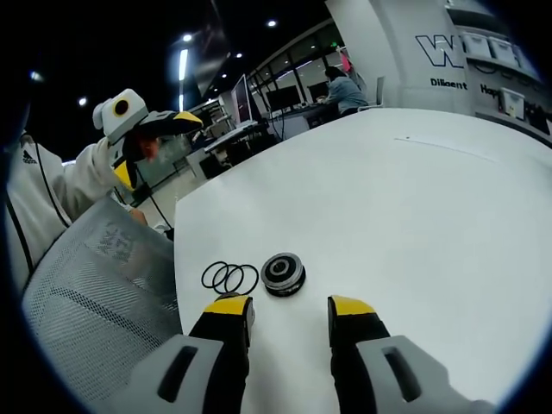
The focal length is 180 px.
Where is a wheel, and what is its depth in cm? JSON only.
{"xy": [284, 272], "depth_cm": 15.9}
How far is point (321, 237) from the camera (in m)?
0.209
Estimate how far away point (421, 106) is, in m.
1.278
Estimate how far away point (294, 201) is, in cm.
29.7
